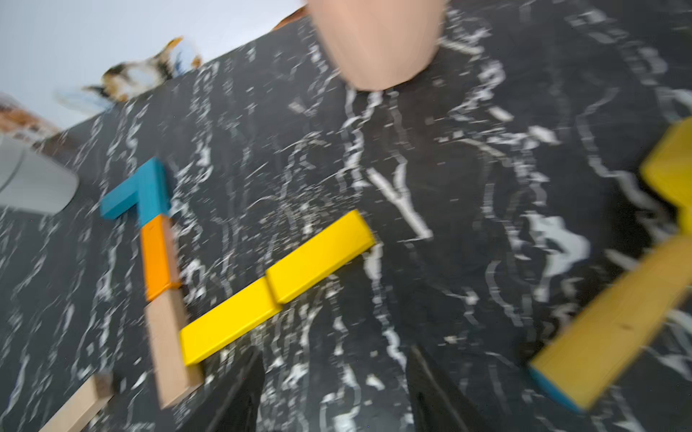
> Which way, and how far, should the hand shift sideways to be centered on the yellow block at (347,239)? Reply in plain English.
Lining my fingers up with the yellow block at (347,239) takes a sideways move of 0.7 centimeters to the right.
> Along the gripper's own up/down axis, how far is the tan block at (178,378) from the gripper's pointing line? Reply in plain English.
Seen from the wrist camera, the tan block at (178,378) sits off the gripper axis vertically, at 11.4 centimeters down.
> Are my fingertips within 50 centimeters of the orange block at (162,275)?
yes
> gripper has to go left to reach the tan block at (178,378)?
yes
> how much further forward from the fingertips to the tan block at (178,378)
Reply in plain English.
To be level with the tan block at (178,378), the gripper must still advance 6.1 centimeters.
> Along the approach axis only, how far from the fingertips to the yellow block at (347,239)? Reply in plain English.
Counting only the direction the gripper points, the yellow block at (347,239) is ahead of the jaw tips by 10.5 centimeters.
